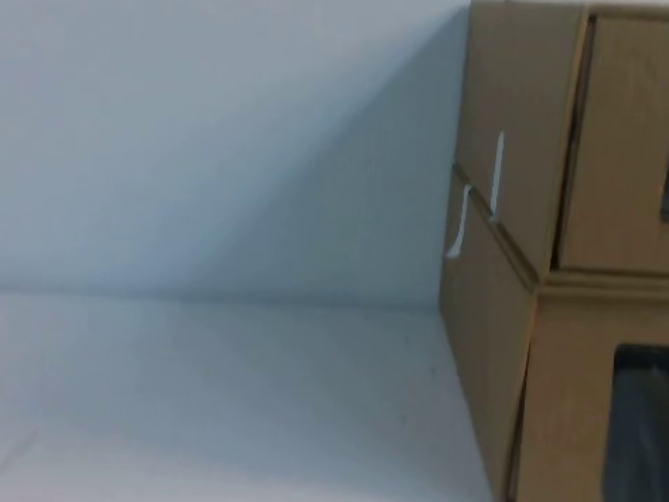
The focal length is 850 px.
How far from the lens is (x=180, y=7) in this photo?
55.3 cm

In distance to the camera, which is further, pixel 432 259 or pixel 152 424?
pixel 432 259

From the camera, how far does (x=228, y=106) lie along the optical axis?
0.58 metres

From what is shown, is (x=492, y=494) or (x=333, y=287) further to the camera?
(x=333, y=287)

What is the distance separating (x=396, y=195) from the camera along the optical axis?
0.60 m

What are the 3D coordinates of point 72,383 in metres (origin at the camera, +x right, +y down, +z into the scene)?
(-0.154, 0.079, 0.512)

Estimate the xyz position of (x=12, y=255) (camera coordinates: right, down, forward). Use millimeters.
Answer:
(-228, 3, 614)

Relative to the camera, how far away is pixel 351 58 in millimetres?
567

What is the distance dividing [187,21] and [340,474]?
0.30 metres

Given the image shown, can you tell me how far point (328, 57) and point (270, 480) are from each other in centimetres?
28.0

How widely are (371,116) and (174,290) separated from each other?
0.627 ft

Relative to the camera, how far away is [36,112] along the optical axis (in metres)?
0.58

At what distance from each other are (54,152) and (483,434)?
341 mm

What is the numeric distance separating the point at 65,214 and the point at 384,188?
0.22 m

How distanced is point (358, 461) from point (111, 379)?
16.5 centimetres

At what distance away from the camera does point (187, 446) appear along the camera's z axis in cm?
45.4

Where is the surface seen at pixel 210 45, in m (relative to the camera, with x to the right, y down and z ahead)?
(-0.081, -0.134, 0.562)

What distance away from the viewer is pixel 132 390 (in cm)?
50.7

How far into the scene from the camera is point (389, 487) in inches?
16.93

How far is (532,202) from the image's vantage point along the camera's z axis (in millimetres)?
379

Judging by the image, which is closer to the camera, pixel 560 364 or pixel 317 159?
pixel 560 364
